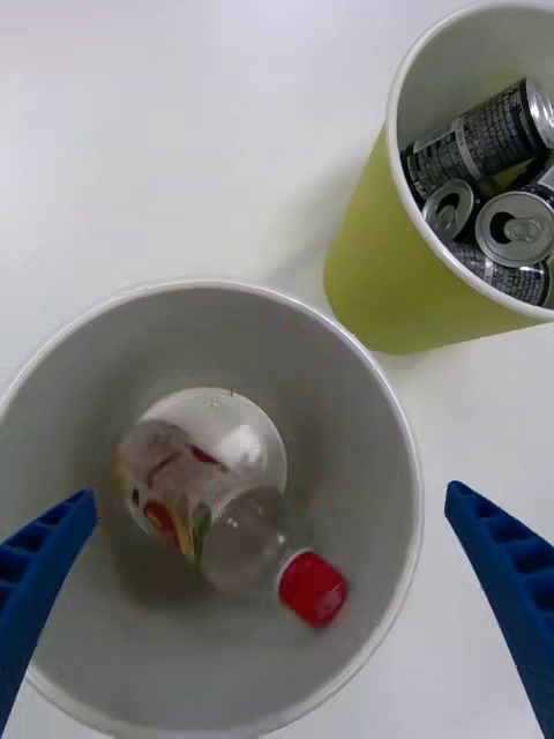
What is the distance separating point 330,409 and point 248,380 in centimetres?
9.7

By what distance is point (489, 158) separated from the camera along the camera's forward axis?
0.333 metres

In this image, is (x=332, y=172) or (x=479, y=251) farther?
(x=332, y=172)

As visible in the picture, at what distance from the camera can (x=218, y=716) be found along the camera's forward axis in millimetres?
202

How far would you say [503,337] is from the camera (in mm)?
498

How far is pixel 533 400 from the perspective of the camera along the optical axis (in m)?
0.491

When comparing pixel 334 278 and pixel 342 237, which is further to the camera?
pixel 334 278

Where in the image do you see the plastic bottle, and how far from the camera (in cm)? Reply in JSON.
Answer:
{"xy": [202, 502], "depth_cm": 26.9}

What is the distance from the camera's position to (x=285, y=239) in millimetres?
465

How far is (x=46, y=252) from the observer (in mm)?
424

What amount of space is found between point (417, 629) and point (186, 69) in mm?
616

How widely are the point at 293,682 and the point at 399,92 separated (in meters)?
0.312

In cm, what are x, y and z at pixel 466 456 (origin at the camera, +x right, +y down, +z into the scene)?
(19.9, 8.8, 47.0)

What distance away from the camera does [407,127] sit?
1.139ft

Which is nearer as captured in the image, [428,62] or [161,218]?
[428,62]

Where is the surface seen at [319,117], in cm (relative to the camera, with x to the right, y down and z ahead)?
(4.8, -27.8, 49.2)

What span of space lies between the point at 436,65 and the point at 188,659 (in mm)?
390

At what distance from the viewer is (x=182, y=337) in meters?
0.289
